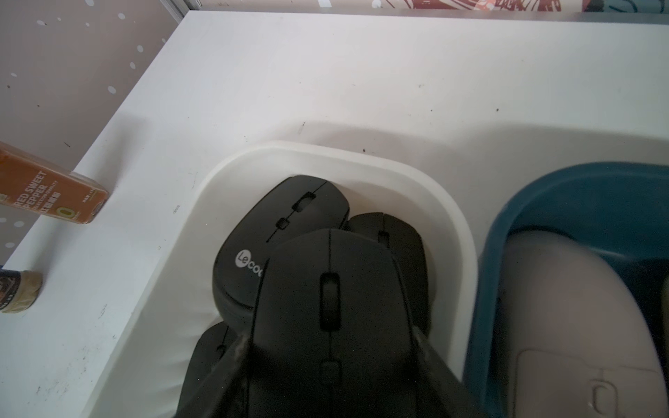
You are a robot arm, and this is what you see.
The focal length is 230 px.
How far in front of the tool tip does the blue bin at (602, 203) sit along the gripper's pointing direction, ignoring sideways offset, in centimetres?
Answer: About 3.6 cm along the axis.
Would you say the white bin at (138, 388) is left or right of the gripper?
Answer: Easy: left.
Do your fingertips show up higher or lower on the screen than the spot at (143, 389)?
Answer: In the picture, the fingertips appear higher than the spot at (143, 389).
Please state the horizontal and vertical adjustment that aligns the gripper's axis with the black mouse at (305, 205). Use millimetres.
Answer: The sideways and vertical offset from the gripper's axis to the black mouse at (305, 205) is 17 mm left and 25 mm up.
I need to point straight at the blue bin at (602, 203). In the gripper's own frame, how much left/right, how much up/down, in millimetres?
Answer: The sideways and vertical offset from the gripper's axis to the blue bin at (602, 203) is 125 mm right and 40 mm up.
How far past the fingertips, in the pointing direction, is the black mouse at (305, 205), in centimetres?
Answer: 6.5 cm or so.
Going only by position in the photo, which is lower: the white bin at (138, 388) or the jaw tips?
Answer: In the photo, the white bin at (138, 388) appears lower than the jaw tips.
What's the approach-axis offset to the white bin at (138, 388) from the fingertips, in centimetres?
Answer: That'd be 1.5 cm.
